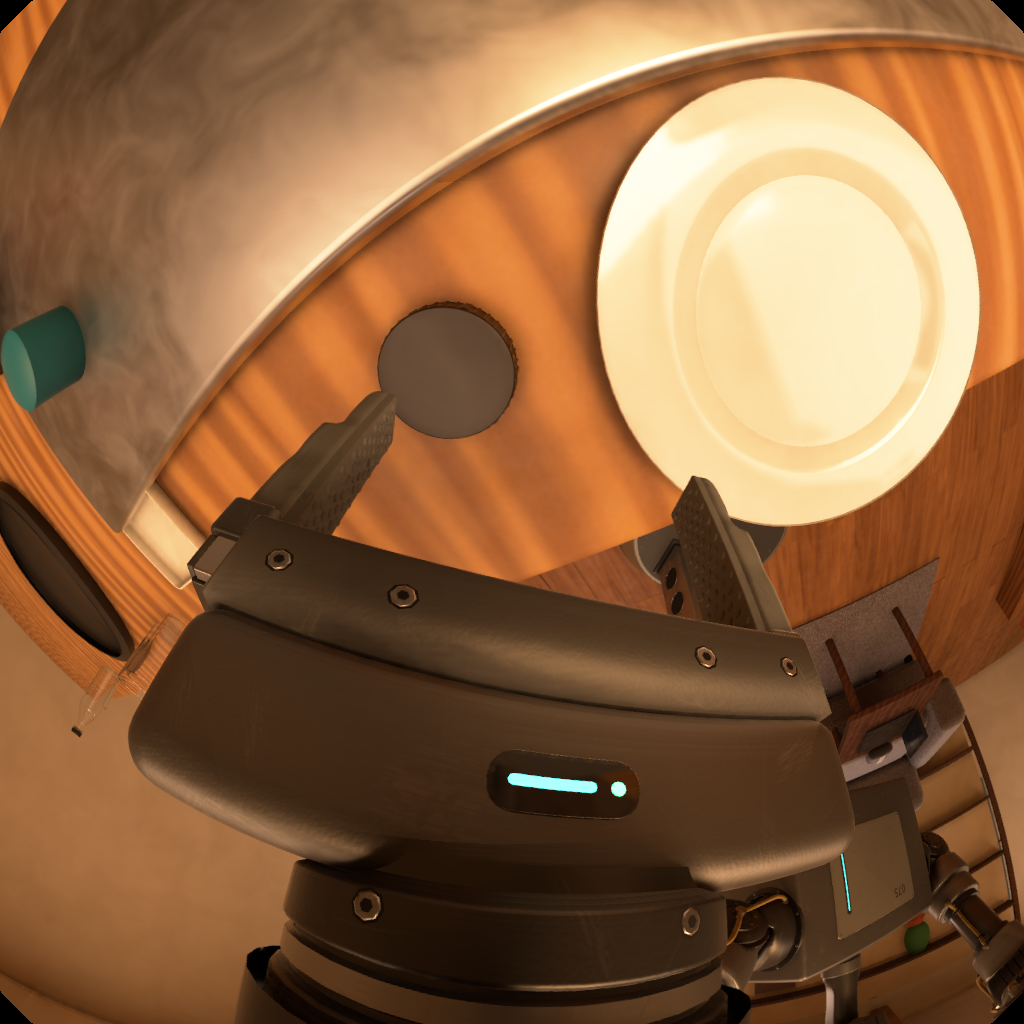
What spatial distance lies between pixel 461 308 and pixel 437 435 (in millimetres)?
70

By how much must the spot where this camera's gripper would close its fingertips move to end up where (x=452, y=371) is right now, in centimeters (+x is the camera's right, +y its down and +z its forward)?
(-4.1, -4.9, 5.0)

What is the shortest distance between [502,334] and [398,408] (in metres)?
0.068

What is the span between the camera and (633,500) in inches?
10.02

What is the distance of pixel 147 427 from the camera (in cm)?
22.1

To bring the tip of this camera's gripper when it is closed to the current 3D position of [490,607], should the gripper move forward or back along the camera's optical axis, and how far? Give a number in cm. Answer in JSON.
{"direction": "back", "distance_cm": 8.8}

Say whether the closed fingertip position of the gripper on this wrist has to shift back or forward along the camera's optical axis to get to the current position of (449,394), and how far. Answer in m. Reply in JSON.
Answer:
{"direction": "forward", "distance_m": 0.057}

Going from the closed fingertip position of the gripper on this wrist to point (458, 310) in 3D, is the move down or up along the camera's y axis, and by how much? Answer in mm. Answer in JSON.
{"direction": "up", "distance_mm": 74}

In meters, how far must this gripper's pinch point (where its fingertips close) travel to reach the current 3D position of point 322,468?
0.079

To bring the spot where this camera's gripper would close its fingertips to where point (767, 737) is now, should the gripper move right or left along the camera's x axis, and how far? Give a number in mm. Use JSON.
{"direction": "right", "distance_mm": 29}

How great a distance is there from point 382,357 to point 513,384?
0.224ft

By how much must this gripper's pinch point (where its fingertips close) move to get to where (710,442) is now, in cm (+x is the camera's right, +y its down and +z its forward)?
(9.6, -1.7, 5.9)

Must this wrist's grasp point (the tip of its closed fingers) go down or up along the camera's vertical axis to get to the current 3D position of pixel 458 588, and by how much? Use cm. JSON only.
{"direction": "down", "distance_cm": 3.2}

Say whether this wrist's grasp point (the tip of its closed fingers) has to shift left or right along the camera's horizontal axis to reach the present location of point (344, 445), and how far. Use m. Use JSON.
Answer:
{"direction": "left", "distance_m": 0.058}

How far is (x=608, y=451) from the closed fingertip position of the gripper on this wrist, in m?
0.097

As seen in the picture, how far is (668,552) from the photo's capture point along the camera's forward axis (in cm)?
114.1

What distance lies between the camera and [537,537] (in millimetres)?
279

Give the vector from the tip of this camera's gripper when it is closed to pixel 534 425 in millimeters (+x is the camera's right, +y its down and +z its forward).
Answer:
(1, -28, 80)

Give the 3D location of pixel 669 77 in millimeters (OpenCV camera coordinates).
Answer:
(68, -187, 103)

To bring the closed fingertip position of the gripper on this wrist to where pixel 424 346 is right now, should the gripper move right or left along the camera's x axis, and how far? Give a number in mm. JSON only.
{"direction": "left", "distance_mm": 54}
